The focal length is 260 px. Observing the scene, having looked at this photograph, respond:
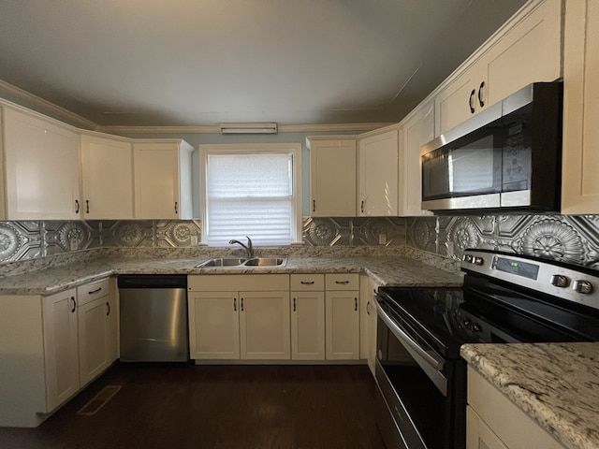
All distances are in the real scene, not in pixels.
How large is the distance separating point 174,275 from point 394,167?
220 cm

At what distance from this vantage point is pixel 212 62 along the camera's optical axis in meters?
1.82

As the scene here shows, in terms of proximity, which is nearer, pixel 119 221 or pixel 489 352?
pixel 489 352

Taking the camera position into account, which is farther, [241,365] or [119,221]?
[119,221]

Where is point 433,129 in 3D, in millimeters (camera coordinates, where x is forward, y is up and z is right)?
(1769, 635, 897)

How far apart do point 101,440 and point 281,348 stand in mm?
1315

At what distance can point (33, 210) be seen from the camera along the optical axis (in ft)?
6.52

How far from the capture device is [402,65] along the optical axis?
187 centimetres

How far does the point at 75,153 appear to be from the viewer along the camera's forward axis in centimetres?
239

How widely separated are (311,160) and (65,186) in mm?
2217

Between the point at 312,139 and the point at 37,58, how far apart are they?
2115 millimetres

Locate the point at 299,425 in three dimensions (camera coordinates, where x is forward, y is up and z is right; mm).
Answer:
(1736, -1317, -3)

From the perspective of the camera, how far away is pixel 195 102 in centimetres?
242

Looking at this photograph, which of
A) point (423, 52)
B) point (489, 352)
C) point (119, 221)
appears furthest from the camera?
point (119, 221)

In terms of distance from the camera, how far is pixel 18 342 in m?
1.74

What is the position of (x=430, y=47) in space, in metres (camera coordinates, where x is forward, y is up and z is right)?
(1.68, 1.13, 0.83)

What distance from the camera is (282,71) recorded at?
1.94m

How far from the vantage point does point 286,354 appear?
2.38 metres

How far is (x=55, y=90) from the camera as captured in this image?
2197 mm

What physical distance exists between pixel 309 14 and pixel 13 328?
266cm

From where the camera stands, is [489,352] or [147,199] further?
[147,199]

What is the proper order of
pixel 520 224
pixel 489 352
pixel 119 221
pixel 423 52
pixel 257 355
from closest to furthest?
pixel 489 352 → pixel 520 224 → pixel 423 52 → pixel 257 355 → pixel 119 221

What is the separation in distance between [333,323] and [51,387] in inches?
81.2
